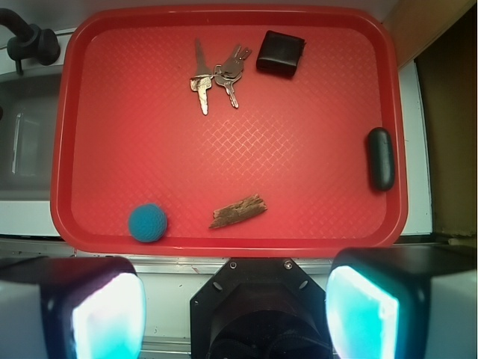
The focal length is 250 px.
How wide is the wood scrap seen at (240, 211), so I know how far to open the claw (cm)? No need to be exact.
approximately 2 centimeters

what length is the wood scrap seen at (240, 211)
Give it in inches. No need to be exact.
approximately 3 inches

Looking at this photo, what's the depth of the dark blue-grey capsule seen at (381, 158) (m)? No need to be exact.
approximately 0.28 meters

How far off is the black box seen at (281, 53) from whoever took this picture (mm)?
approximately 303 millimeters

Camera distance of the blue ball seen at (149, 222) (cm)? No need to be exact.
approximately 28 centimeters

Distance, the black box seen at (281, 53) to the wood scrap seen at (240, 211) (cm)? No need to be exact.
approximately 20 centimeters

